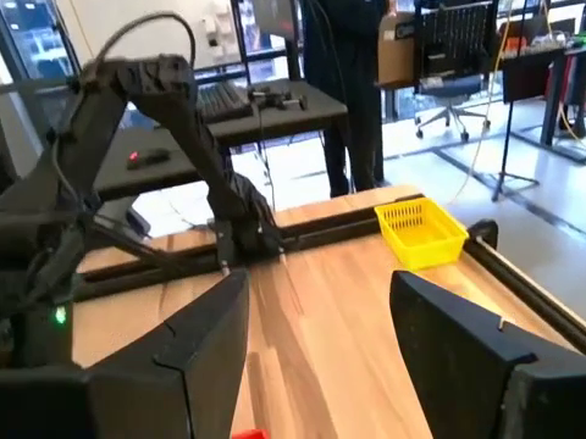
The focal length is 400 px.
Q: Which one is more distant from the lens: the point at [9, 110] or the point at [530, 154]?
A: The point at [530, 154]
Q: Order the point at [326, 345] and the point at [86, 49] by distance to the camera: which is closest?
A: The point at [326, 345]
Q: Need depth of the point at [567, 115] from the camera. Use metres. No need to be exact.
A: 3.2 metres
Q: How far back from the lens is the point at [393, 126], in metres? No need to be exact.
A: 3.8 metres
